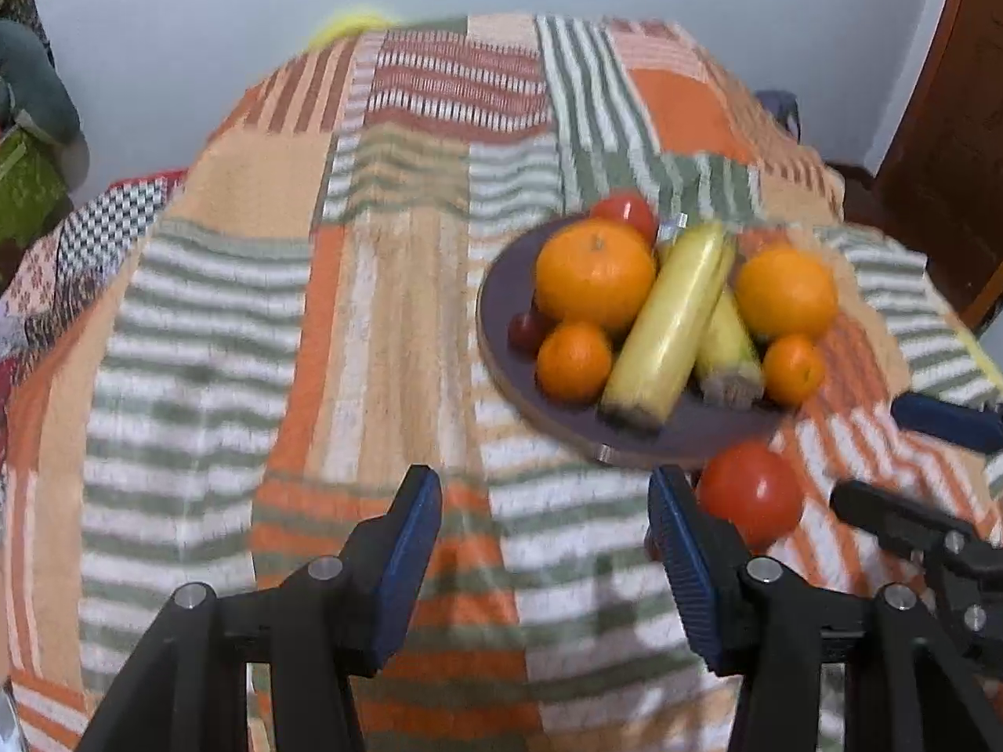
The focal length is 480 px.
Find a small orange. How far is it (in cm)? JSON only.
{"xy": [574, 359], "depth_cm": 22.3}
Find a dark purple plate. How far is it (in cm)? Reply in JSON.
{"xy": [696, 433], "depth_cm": 23.3}
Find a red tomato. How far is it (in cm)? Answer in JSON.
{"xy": [748, 486], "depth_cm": 17.5}
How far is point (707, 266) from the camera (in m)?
0.223
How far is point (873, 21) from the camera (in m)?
1.197
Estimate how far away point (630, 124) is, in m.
0.431
